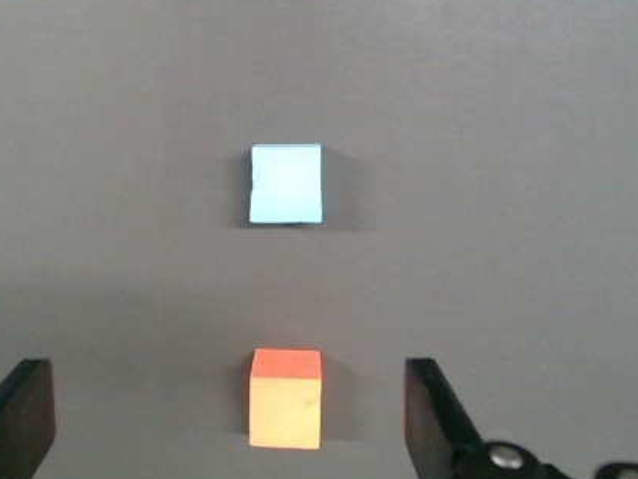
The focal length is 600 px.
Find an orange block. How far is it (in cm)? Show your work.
Location: (287, 399)
Edge pixels: (285, 349), (285, 448)
Size in pixels = 448 − 349 = 99 px
Real size ≈ 8.3 cm
Depth = focal length × real size / size in pixels = 600 × 8.3 / 99 = 50.3 cm
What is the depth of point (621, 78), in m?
0.513
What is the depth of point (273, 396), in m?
0.504
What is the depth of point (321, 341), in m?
0.556
